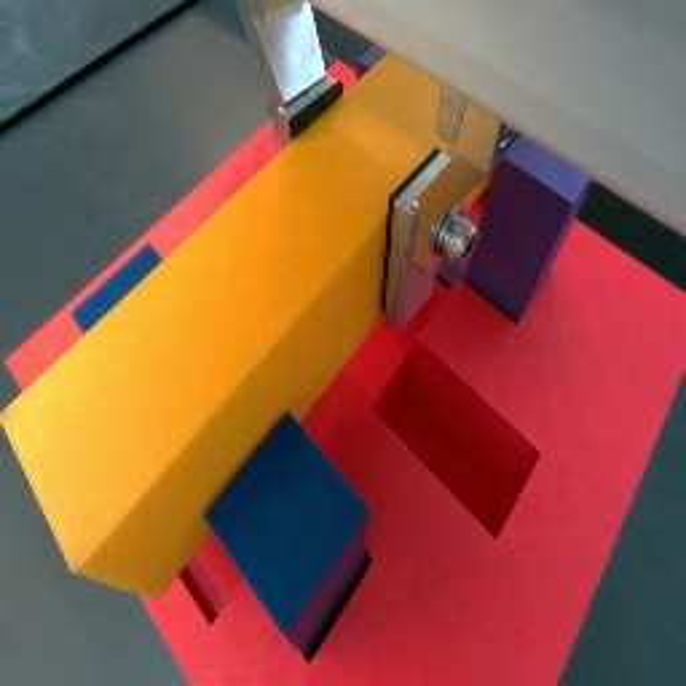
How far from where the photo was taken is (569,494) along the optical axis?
15.8 cm

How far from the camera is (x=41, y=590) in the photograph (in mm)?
200

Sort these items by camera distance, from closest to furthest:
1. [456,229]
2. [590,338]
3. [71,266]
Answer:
1. [456,229]
2. [590,338]
3. [71,266]

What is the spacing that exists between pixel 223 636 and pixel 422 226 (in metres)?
0.120

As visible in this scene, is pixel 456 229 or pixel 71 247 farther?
pixel 71 247

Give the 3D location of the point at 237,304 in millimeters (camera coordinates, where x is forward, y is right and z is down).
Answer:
(100, -23, -7)

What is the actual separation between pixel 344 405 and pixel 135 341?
106 mm

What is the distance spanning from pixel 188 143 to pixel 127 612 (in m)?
0.250

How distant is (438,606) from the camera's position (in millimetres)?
144

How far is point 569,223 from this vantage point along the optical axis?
17.3cm

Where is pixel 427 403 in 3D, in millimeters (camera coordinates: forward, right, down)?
(209, 46, 23)

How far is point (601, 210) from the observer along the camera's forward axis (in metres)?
0.266

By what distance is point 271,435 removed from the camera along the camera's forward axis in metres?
0.111

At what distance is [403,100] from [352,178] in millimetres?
33

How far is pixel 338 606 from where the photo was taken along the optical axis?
0.147m

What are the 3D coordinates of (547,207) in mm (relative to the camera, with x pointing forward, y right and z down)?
(152, 78, -37)

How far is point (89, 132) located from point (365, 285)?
0.320m

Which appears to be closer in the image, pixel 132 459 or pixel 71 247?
pixel 132 459

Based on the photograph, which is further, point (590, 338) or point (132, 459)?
point (590, 338)

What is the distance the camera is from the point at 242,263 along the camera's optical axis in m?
0.105

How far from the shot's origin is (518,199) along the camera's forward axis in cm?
15.9

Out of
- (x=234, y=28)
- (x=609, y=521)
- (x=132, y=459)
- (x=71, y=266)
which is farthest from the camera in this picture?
(x=234, y=28)

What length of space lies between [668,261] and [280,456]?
267mm
